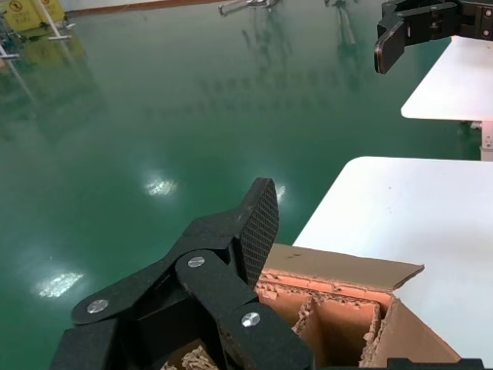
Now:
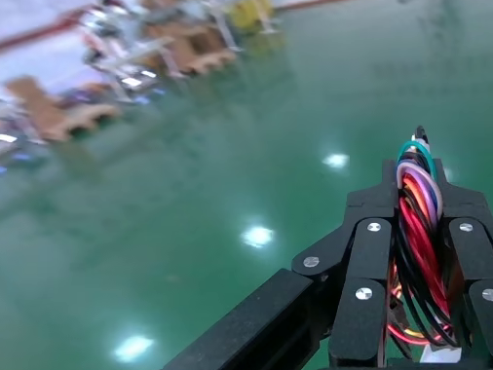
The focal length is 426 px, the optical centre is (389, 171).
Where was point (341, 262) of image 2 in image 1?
on the gripper
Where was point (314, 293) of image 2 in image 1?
on the gripper
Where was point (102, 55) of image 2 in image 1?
out of view
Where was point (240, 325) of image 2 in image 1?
on the gripper
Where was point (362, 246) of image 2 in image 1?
on the gripper
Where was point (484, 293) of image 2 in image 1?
on the gripper
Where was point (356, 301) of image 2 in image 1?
on the gripper
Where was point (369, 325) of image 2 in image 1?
on the gripper
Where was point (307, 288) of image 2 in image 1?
on the gripper
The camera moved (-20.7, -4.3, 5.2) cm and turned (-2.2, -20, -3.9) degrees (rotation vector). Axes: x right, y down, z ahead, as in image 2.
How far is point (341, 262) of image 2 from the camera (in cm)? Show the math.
Same point in image 1: it moves with the camera, so can't triangulate
Estimated depth ≈ 11.1 cm
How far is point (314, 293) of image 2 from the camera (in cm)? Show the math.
Same point in image 1: it moves with the camera, so can't triangulate
Estimated depth ≈ 10.2 cm
